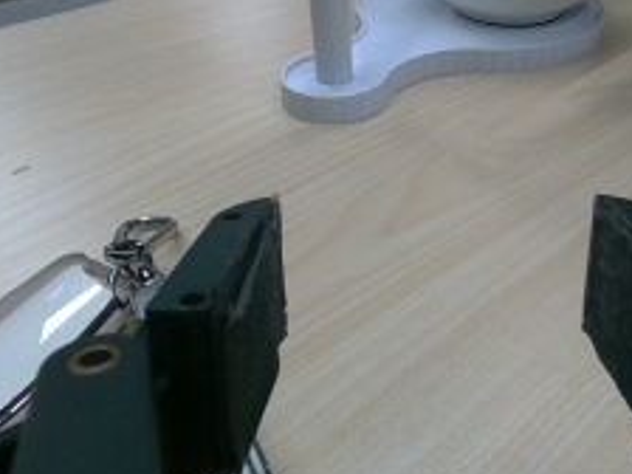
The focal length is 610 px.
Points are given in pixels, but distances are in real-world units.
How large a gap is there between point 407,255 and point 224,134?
0.416 feet

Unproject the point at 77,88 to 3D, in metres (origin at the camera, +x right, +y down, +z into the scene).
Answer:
(-0.135, -0.086, 0.364)

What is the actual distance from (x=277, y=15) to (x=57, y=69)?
0.492 feet

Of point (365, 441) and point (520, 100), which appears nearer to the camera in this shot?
point (365, 441)

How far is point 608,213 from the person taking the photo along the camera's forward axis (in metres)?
0.091

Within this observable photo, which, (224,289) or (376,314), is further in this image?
(376,314)

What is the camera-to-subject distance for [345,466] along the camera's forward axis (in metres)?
0.172

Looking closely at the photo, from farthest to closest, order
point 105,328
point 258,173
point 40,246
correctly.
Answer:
point 258,173 > point 40,246 > point 105,328

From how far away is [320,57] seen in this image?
31.2cm

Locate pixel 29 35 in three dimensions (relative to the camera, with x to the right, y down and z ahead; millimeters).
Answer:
(-194, -138, 433)

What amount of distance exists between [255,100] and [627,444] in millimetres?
249

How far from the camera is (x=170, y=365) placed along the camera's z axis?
0.246ft

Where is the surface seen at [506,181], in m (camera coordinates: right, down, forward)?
(0.085, -0.024, 0.265)

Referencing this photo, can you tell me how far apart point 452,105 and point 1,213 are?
0.218 metres

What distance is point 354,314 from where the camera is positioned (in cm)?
21.3

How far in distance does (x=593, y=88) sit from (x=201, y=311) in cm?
31.5

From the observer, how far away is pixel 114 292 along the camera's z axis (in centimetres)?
21.2

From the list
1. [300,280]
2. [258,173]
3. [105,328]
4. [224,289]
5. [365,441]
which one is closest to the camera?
[224,289]

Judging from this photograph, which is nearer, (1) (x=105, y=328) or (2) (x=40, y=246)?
(1) (x=105, y=328)

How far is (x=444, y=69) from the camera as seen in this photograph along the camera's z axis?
34.3 centimetres

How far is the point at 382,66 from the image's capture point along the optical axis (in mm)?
330

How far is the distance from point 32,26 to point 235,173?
0.844 ft

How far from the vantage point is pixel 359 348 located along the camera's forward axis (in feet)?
0.663
